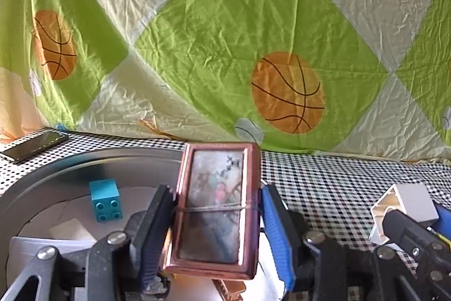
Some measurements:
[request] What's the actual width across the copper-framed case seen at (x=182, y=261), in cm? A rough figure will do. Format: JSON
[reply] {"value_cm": 4}
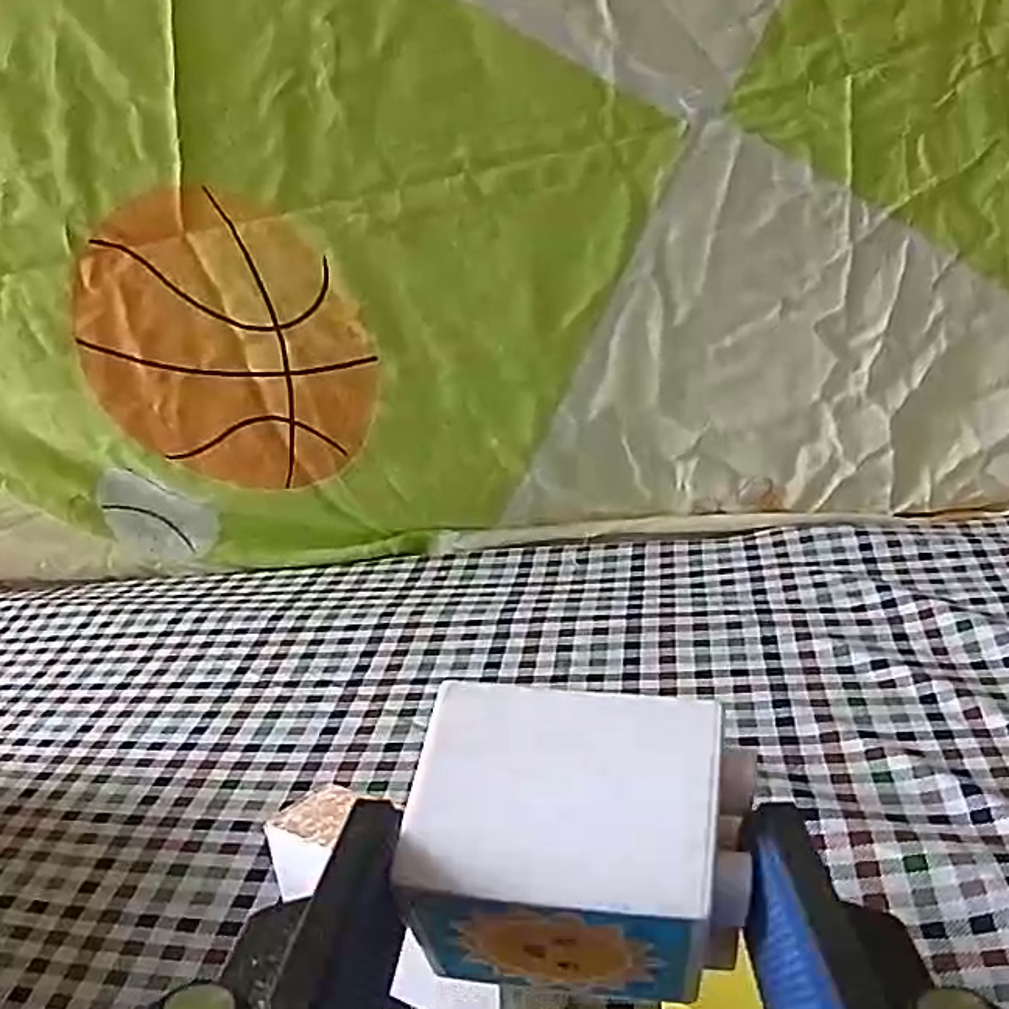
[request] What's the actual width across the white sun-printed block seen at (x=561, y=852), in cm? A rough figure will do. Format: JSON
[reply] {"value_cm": 4}
